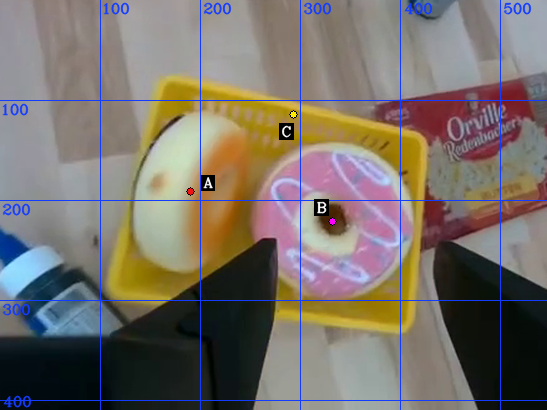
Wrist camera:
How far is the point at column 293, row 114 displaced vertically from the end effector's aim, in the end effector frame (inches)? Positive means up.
0.6

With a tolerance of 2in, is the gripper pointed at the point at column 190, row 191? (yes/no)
no

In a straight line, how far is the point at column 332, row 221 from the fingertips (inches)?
4.1

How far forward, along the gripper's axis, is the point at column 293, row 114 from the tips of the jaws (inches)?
5.1

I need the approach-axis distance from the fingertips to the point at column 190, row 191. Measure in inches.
2.8

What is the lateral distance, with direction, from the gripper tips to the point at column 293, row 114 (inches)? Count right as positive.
-1.0

